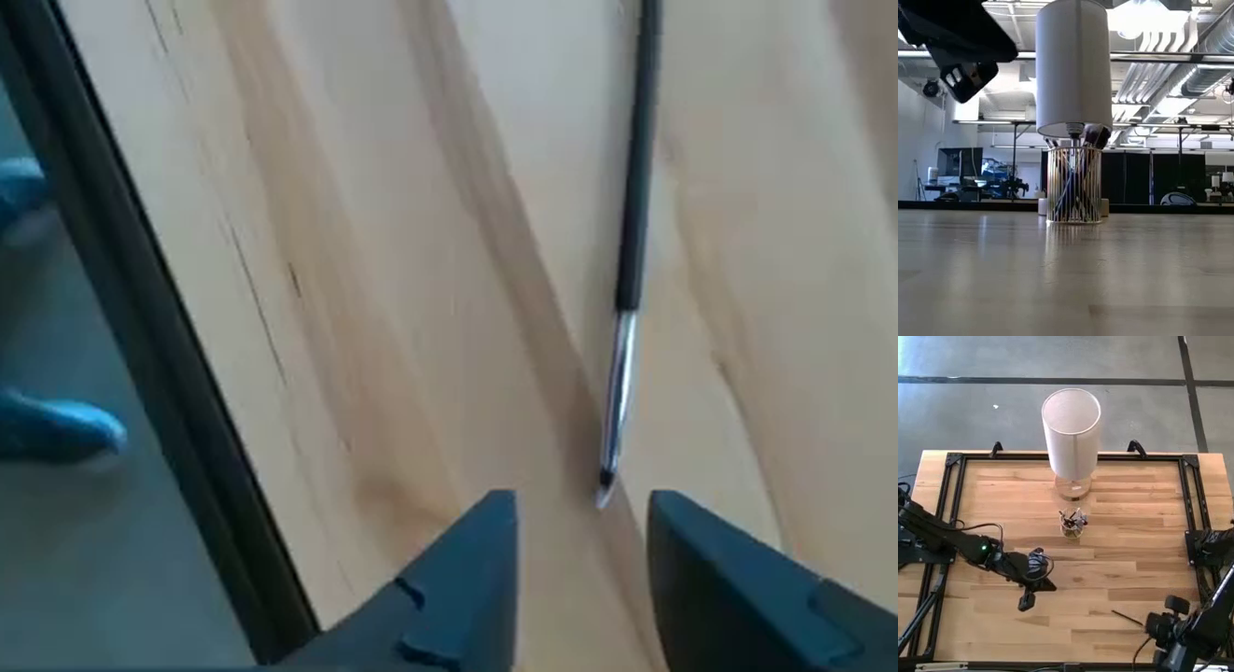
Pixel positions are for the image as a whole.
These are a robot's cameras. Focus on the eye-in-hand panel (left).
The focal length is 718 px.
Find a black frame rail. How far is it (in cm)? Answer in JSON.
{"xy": [140, 307], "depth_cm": 19.6}
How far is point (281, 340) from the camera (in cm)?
19.6
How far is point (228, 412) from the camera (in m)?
0.200
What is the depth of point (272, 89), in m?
0.187
